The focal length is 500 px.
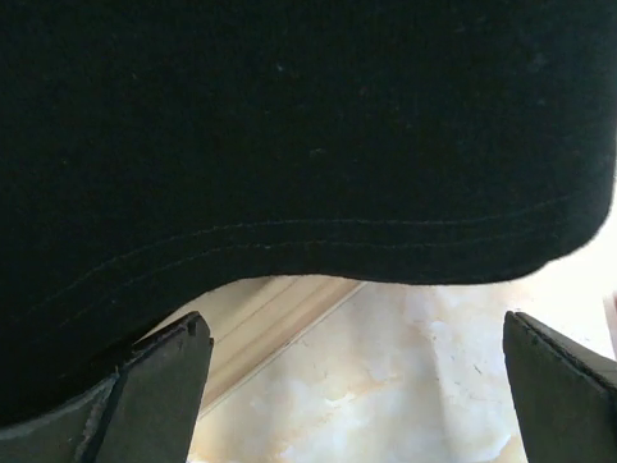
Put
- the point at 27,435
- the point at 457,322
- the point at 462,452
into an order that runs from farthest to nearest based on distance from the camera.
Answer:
1. the point at 457,322
2. the point at 462,452
3. the point at 27,435

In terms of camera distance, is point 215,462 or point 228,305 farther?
point 215,462

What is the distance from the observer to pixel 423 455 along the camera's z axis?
0.186 metres

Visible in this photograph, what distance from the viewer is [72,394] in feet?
0.294

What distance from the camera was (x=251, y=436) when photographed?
212 millimetres

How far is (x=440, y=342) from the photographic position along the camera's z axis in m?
0.207

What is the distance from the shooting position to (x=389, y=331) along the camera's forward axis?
217 millimetres

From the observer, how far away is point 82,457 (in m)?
0.083

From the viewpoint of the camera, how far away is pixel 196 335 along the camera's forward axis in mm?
140

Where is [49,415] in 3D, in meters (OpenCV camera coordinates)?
(-0.040, 0.028, 0.078)

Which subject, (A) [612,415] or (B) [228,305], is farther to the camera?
(B) [228,305]

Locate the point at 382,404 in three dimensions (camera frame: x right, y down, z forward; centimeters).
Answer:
(3.0, 7.2, 20.1)

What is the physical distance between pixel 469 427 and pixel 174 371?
0.401ft

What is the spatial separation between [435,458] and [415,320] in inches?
2.28

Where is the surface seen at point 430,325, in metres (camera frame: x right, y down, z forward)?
(0.053, 0.041, 0.212)

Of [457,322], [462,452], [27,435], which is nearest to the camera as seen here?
[27,435]

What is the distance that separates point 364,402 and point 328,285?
52mm

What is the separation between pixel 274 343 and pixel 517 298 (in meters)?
0.108

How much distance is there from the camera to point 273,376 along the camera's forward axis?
0.731 feet

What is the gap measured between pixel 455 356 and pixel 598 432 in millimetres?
121

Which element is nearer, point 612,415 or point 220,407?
point 612,415

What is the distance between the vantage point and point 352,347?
21.8cm
